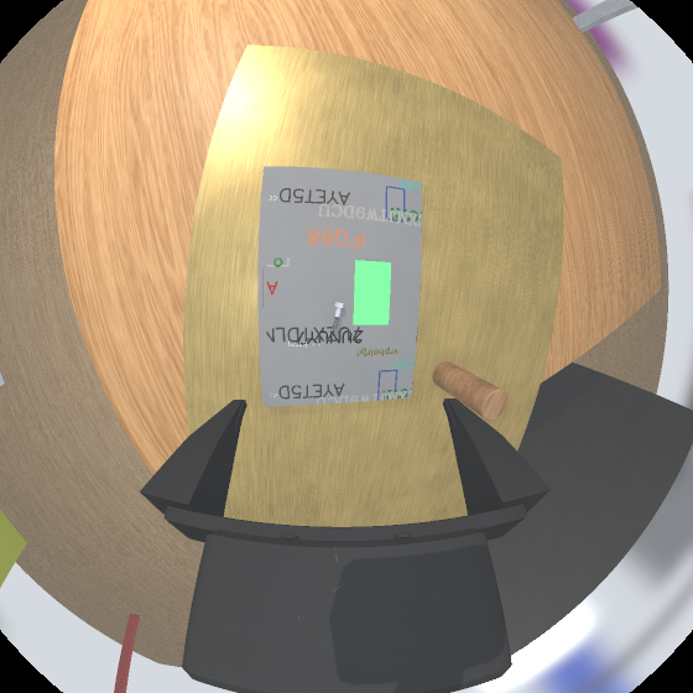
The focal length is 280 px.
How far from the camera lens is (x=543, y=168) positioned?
234mm

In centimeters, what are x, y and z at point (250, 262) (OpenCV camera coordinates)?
(-7.3, -6.4, 19.8)

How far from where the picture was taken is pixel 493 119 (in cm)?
20.7

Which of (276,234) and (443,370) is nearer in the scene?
(276,234)

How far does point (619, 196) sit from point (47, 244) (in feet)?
5.981

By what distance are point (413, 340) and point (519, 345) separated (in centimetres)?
14.5

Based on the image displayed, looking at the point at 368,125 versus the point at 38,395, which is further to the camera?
the point at 38,395

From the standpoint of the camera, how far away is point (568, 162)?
0.242 metres

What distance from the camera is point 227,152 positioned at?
0.171 metres

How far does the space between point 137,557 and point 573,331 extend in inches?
88.88

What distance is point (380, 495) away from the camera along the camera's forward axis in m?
0.278

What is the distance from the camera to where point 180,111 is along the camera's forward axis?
0.492 feet

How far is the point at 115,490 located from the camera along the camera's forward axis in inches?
36.73

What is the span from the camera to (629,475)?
0.336 metres

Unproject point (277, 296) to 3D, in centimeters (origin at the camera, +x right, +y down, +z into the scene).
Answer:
(-5.1, -3.7, 19.9)

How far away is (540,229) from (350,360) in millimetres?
267

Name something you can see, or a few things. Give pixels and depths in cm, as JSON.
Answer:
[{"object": "bolt", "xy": [337, 314], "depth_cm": 20.7}, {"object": "cylinder", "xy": [470, 390], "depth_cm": 19.8}, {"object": "book", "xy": [327, 265], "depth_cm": 20.2}]

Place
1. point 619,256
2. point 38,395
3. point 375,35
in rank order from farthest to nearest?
point 38,395
point 619,256
point 375,35
